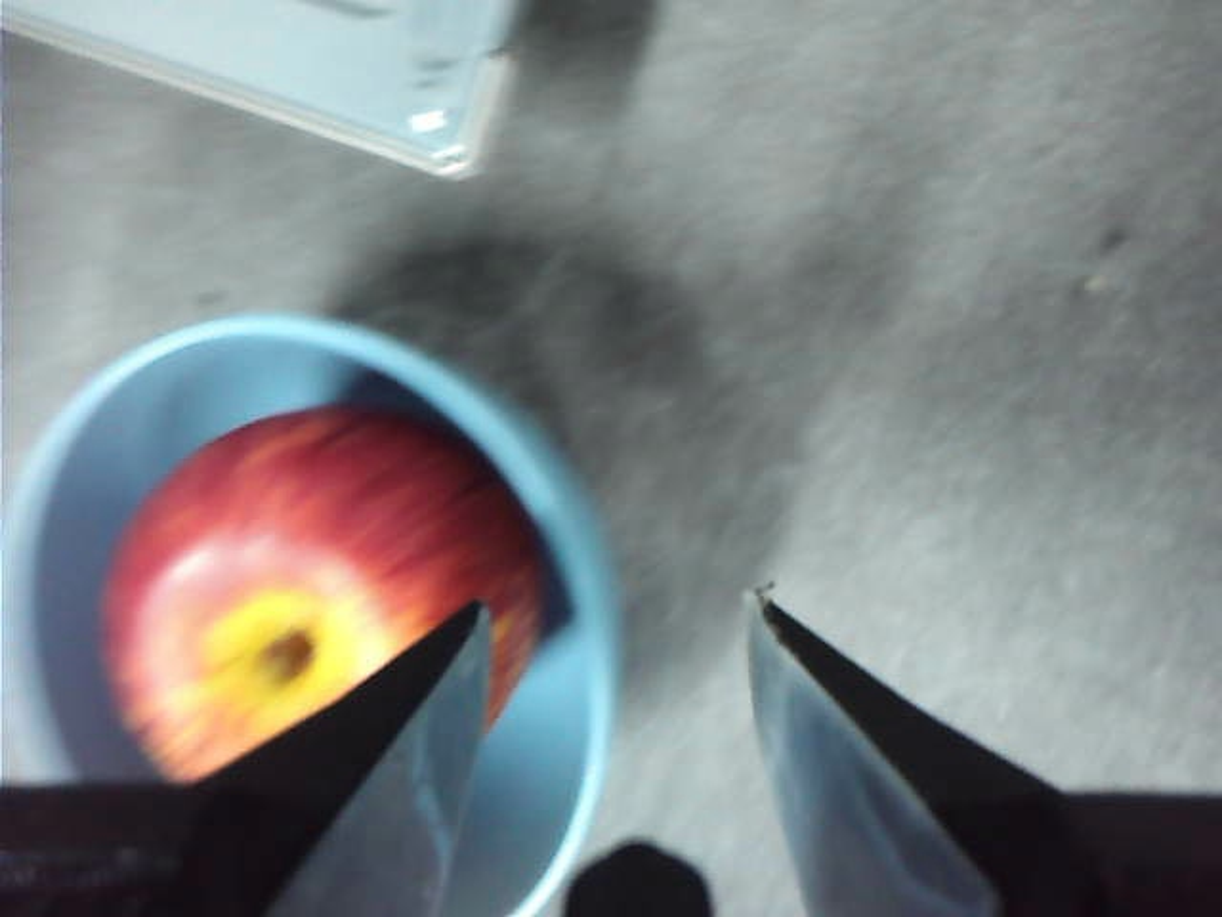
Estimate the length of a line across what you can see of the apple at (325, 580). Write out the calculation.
Real size ~ 7.7 cm
Opposite edges: (103, 620), (537, 542)
Size in pixels = sqrt((537 - 103)**2 + (620 - 542)**2) = 441 px
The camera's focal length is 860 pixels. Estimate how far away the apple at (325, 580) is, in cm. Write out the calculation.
Depth = focal length * real size / size in pixels = 860 * 7.7 / 441 = 15.0 cm
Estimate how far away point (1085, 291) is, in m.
0.16
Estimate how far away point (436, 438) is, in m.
0.16
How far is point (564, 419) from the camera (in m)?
0.19
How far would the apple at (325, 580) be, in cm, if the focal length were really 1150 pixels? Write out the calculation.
Depth = focal length * real size / size in pixels = 1150 * 7.7 / 441 = 20.1 cm
